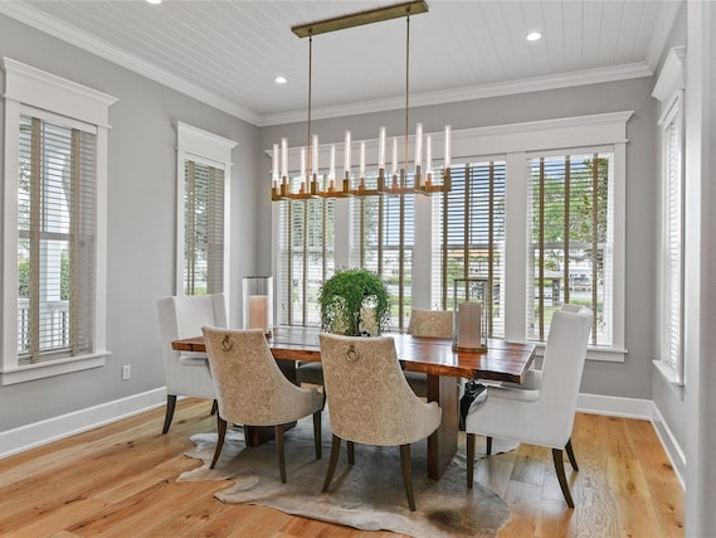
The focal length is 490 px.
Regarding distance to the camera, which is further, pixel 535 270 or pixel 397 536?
pixel 535 270

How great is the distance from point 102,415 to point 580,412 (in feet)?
12.9

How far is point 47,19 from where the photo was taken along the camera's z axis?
334cm

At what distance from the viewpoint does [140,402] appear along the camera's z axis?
417 centimetres

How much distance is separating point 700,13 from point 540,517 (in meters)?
2.32

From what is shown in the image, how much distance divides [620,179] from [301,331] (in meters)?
2.95

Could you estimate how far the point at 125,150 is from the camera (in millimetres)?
4005

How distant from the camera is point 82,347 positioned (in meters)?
3.72

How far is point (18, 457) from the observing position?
3.15 metres

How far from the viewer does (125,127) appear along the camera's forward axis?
13.2 feet

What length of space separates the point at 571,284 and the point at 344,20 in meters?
2.87

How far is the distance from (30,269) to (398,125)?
3.42 m

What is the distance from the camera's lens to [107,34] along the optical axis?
3.61 m

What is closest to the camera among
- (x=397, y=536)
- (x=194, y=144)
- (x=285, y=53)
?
(x=397, y=536)

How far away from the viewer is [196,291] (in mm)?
4804

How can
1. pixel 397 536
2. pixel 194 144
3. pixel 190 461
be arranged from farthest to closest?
pixel 194 144 → pixel 190 461 → pixel 397 536

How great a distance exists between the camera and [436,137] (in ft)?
15.6

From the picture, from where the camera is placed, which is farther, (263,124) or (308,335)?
(263,124)

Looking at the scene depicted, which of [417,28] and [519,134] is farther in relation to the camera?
[519,134]

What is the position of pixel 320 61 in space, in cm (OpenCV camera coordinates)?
(-31, -172, 405)

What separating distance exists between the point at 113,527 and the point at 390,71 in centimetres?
380

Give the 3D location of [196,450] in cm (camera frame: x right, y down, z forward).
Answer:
(-107, 120, 326)

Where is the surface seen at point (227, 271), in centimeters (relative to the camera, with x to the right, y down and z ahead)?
(-138, 3, 516)
